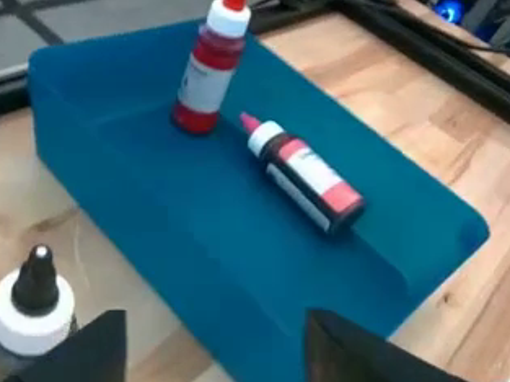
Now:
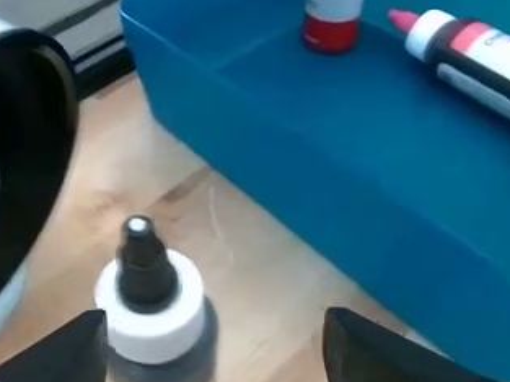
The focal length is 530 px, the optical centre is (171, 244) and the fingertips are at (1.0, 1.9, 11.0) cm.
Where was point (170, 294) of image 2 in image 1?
[51, 305]
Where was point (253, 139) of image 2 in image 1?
[121, 197]
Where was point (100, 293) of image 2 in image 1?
out of view
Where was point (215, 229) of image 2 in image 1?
[77, 259]
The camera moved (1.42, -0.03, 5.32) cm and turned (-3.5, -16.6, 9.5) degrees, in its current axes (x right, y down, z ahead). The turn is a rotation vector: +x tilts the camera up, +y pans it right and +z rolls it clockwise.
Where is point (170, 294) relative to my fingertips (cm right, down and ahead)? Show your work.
Same point in image 1: (51, 305)
Lens distortion: small
Corrected for the turn = (51, 305) rotated by (3.5, 16.6, -9.5) degrees = (215, 277)
Shift in x = 215 - 170 = 45 px
Pixels from centre = 215 - 171 = 44 px
Depth = (focal length * move right - pixels from centre * move ahead) / shift = (530 * 1.42 - 44 * 5.32) / 45 = (752.6 - 234.08) / 45 = 518.52 / 45 = 11.5 cm
Right of the camera = (x - centre x) * depth / focal length = (170 - 171) * 11.5 / 530 = 0.0 cm
Down from the camera = (y - centre y) * depth / focal length = (294 - 244) * 11.5 / 530 = 1.1 cm
From the fingertips = (right, down, depth) - fingertips = (0.0, 1.1, 11.5) - (1.0, 1.9, 11.0) = (-1.0, -0.8, 0.5) cm
Would closing now pinch that exact spot? maybe
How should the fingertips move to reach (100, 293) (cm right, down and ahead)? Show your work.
Same point in image 1: out of view, so can't triangulate
Depth by eye ≈ 12.9 cm
Right of the camera = (x - centre x) * depth / focal length = (100 - 171) * 12.9 / 530 = -1.7 cm
Down from the camera = (y - centre y) * depth / focal length = (293 - 244) * 12.9 / 530 = 1.2 cm
From the fingertips = (right, down, depth) - fingertips = (-1.7, 1.2, 12.9) - (1.0, 1.9, 11.0) = (-2.7, -0.7, 1.9) cm
Would closing now pinch that exact spot? no
